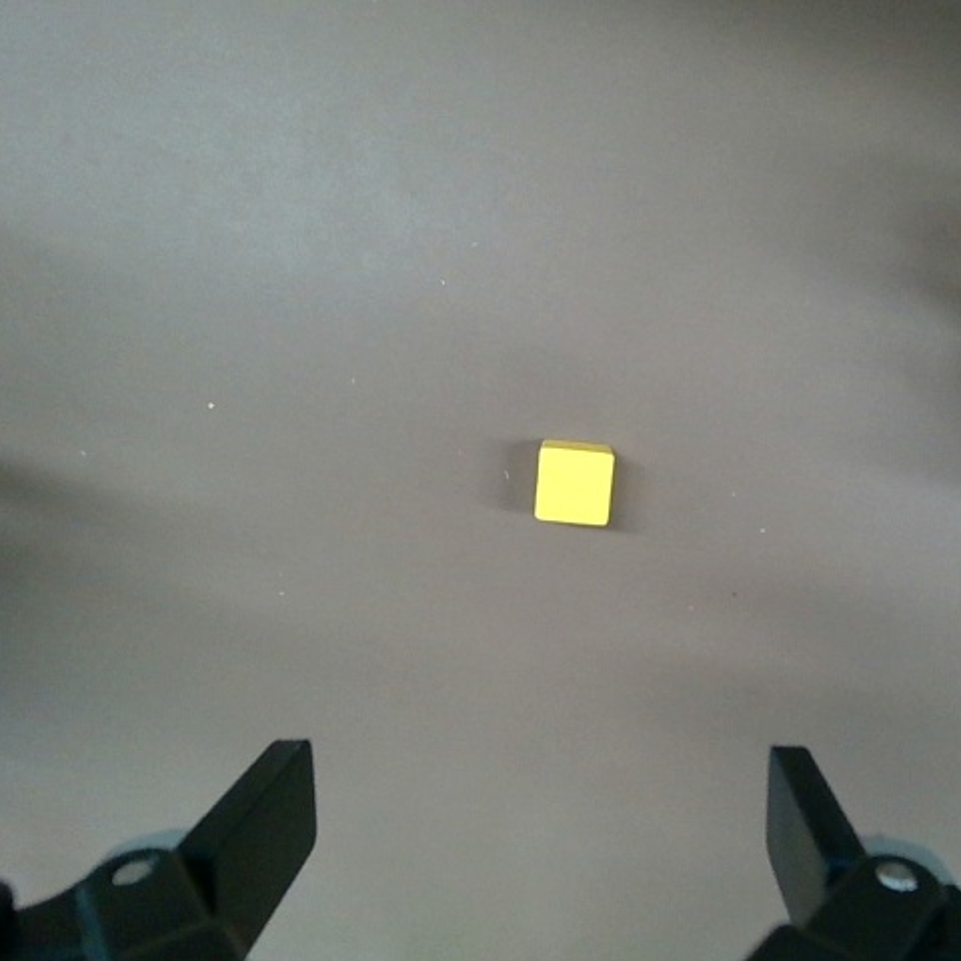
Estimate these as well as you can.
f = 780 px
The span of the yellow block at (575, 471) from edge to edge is 4.8 cm.
